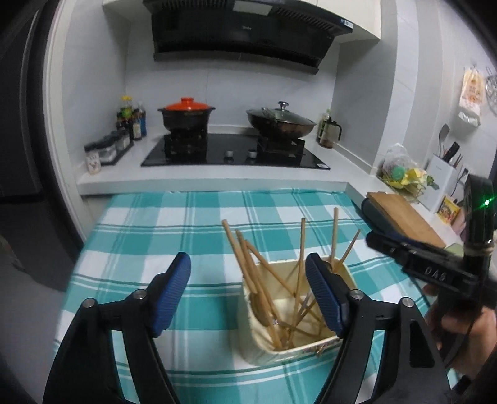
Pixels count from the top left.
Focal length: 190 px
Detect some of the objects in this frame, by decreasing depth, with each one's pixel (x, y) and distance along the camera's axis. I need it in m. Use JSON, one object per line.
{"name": "black gas stove", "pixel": [201, 147], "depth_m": 0.760}
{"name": "seasoning jar", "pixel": [124, 141], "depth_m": 0.703}
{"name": "black pot with orange lid", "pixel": [188, 114], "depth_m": 0.661}
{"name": "seasoning jar", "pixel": [106, 147], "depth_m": 0.558}
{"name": "seasoning jar", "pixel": [93, 160], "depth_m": 0.508}
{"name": "wooden cutting board", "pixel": [406, 220], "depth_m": 0.458}
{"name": "wooden chopstick", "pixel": [238, 253], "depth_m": 0.228}

